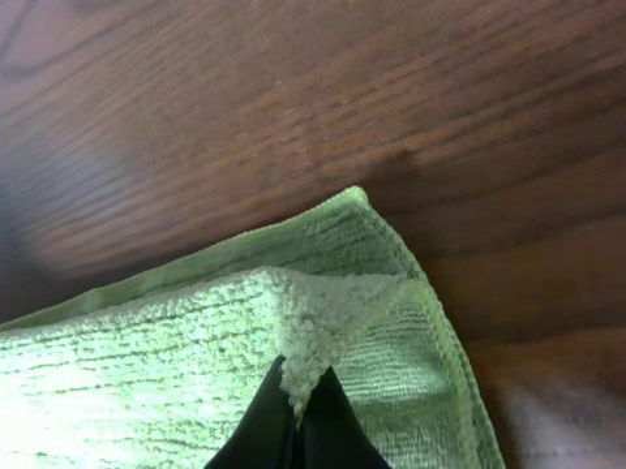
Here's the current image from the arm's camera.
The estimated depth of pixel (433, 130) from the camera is 13.2 cm.
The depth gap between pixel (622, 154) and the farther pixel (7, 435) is 8.9 cm.
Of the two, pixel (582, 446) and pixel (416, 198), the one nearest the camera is pixel (582, 446).
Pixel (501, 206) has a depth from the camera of 12.1 cm.
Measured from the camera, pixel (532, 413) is 11.3 cm away.
